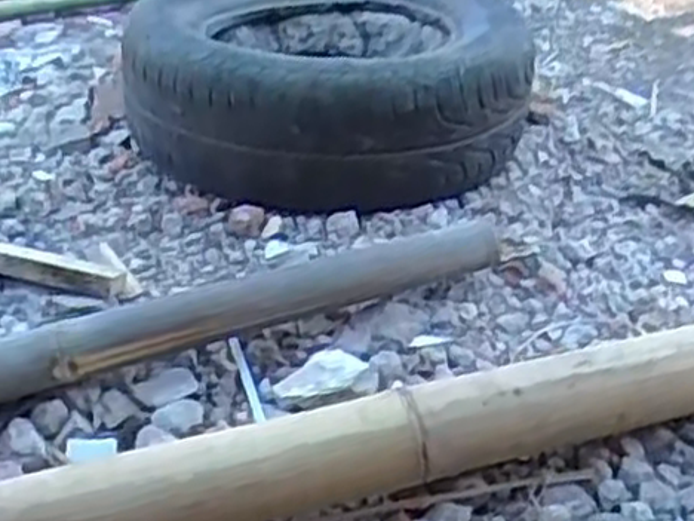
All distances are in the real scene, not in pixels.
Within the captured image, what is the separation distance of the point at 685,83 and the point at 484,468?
3.775 feet

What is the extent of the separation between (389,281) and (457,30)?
1.618ft

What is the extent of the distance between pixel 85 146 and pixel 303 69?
42.8cm

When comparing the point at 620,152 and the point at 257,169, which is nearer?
the point at 257,169

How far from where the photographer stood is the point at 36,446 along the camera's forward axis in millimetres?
996

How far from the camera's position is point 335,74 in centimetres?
132.2

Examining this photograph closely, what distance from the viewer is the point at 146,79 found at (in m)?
1.380

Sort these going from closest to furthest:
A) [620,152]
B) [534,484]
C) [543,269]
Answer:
1. [534,484]
2. [543,269]
3. [620,152]

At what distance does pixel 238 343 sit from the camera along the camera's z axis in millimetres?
1141

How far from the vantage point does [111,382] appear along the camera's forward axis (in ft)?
3.515

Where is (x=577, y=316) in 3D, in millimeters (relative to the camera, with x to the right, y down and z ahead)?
(272, 66, 1247)

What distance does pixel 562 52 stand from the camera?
1.992 m

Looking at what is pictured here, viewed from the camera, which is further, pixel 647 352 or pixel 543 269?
pixel 543 269

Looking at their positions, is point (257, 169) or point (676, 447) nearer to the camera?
point (676, 447)

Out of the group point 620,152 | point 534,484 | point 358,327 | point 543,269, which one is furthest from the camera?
point 620,152

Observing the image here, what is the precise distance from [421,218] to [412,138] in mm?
114

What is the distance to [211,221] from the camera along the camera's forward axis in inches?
54.26

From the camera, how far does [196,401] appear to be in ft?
3.523

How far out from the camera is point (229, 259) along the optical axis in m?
1.324

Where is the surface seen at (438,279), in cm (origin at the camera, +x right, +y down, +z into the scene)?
(10.9, 2.3, 125.5)

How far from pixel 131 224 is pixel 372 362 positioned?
17.21 inches

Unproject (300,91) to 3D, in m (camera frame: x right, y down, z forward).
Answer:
(-0.059, -0.213, 1.312)

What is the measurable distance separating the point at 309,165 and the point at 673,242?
0.495 m
